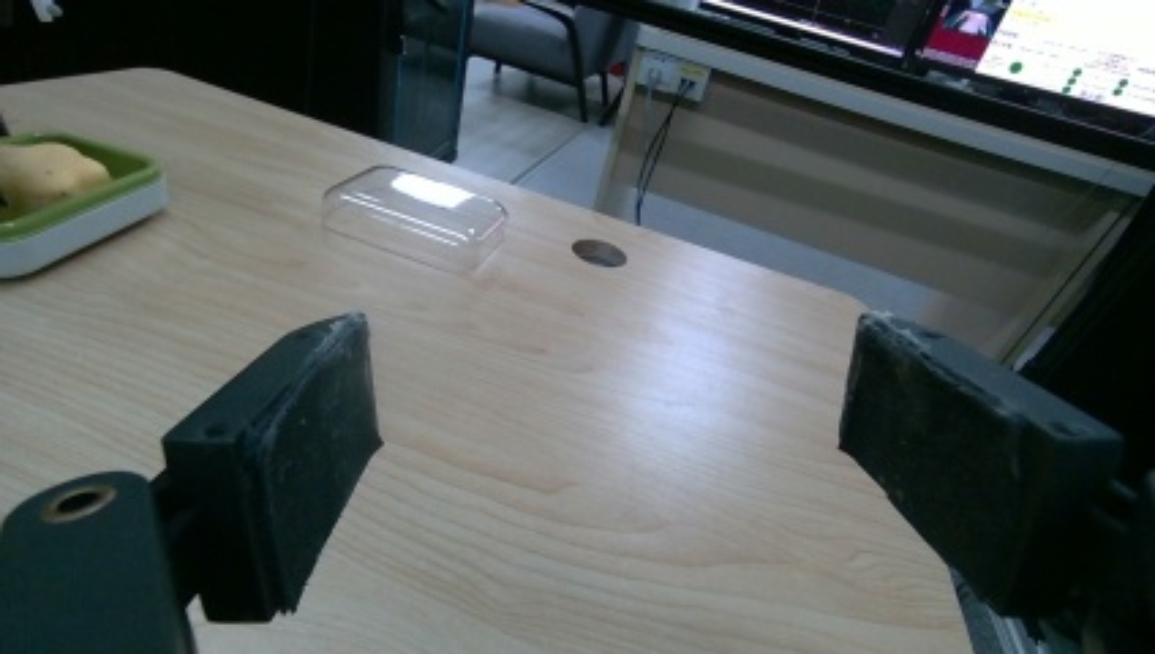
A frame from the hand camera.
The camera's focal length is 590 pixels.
The real-world length of the lid at (415,211) comes to approximately 5.4 inches.
The distance from the dish at (83,216) to the lid at (415,211) is 8.0 inches.
Seen from the camera, of the lid at (415,211) and the dish at (83,216) the further one is the lid.
